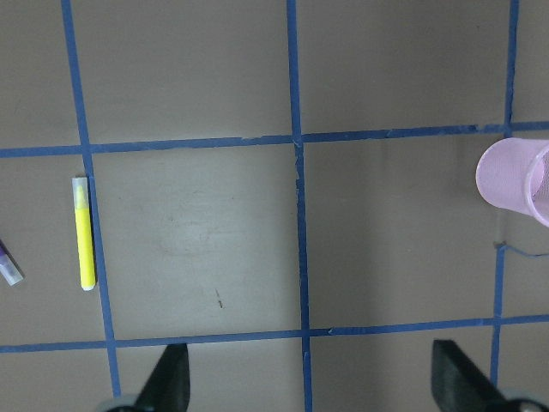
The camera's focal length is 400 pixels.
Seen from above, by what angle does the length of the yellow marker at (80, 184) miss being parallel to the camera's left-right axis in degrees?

89 deg

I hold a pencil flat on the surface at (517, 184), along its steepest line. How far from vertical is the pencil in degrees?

6 deg

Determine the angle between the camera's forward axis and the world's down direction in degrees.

10 deg

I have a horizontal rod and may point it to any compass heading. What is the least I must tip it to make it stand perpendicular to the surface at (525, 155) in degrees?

2 deg

